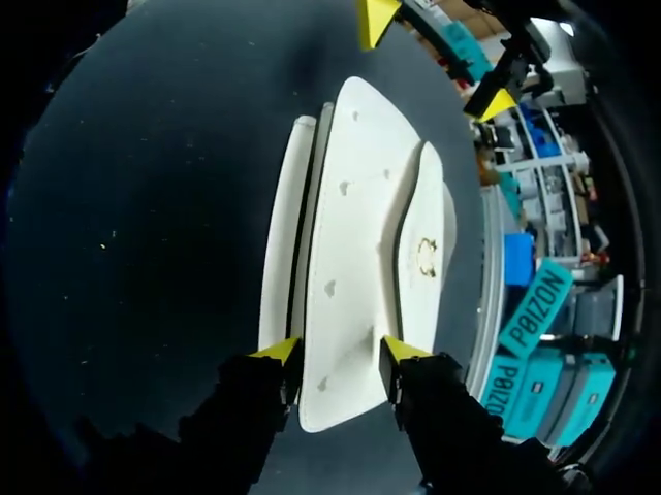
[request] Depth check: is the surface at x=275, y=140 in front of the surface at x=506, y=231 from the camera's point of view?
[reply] yes
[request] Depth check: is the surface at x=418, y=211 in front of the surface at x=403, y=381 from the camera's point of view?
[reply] no
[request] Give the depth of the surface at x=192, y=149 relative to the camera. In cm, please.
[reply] 9.7cm
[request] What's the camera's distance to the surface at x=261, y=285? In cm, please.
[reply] 12.7cm
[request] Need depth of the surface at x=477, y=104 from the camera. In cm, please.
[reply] 11.1cm
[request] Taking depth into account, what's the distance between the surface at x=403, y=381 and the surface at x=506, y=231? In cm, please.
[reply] 91.3cm
